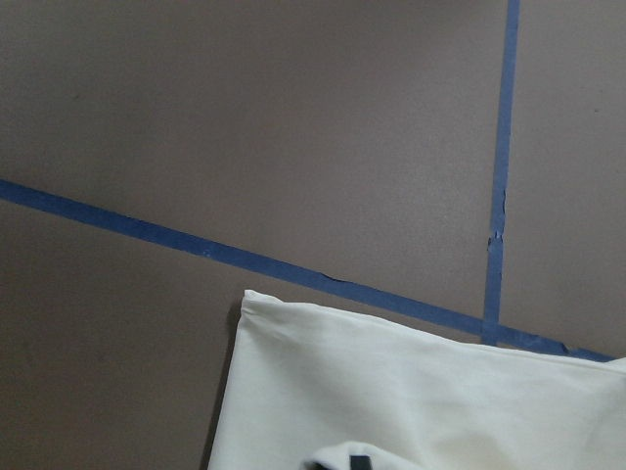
### If I'm looking through this camera, how far away is the spot at pixel (560, 108)?
Estimated at 33.3 cm.

### Let me know the depth of the spot at pixel (83, 43).
It's roughly 27.3 cm from the lens.

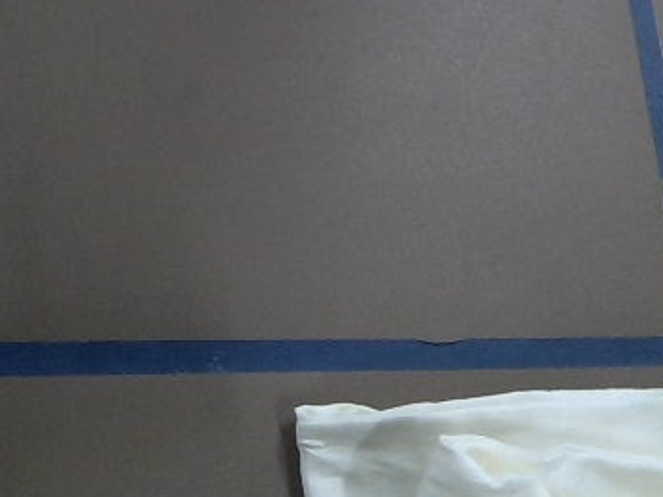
### If I'm looking through this camera, how far away is the spot at pixel (274, 65)?
Estimated at 30.5 cm.

### Let me know the depth of the spot at pixel (142, 144).
It's roughly 29.0 cm from the lens.

